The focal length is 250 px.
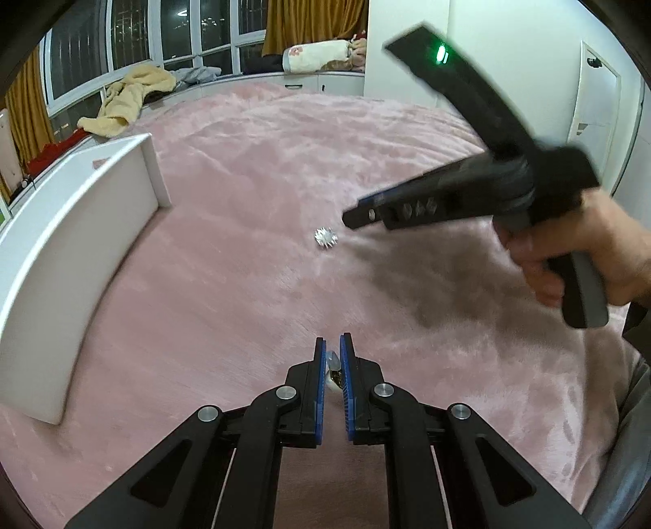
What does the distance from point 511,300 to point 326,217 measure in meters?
0.19

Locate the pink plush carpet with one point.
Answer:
[244,293]

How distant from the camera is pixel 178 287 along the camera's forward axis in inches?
7.17

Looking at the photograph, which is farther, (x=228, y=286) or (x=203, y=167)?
(x=203, y=167)

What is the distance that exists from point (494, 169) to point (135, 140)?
0.968ft

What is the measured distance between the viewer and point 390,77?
2.973ft

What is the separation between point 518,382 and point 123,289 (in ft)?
1.11

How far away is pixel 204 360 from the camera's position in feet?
0.50

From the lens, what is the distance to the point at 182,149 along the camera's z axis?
32.9cm

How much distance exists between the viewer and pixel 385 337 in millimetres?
168

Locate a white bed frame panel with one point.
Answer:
(77, 248)

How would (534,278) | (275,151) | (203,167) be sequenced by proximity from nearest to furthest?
(534,278)
(203,167)
(275,151)

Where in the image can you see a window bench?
(260,77)

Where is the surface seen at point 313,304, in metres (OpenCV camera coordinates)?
(-0.011, 0.018, 0.183)

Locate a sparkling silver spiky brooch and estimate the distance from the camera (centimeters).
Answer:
(325, 237), 22.4 centimeters

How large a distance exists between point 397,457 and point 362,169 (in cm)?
32.3

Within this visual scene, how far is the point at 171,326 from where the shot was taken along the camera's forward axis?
0.532 ft

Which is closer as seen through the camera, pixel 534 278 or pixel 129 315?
pixel 534 278

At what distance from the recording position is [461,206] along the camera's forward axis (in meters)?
0.10

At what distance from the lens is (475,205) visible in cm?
9.5

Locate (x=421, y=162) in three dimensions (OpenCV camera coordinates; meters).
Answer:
(0.139, -0.176, 0.325)
